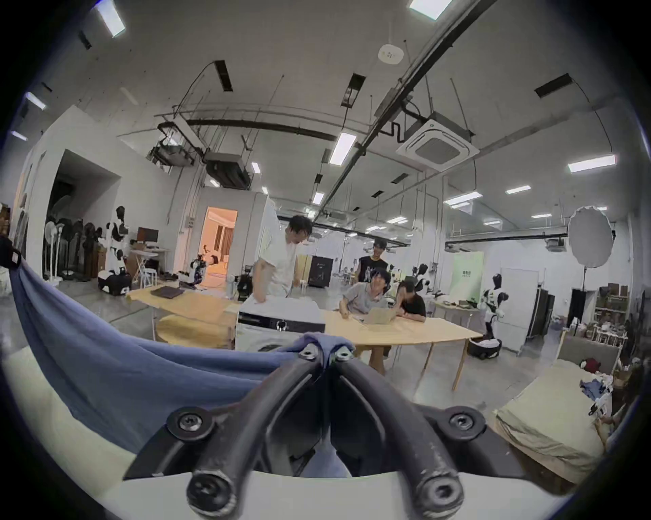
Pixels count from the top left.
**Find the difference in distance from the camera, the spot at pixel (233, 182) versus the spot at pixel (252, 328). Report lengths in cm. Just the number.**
401

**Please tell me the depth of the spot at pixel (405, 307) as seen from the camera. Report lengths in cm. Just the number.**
218

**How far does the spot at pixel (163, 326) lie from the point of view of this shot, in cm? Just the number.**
123

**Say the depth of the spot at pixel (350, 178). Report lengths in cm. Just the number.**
816

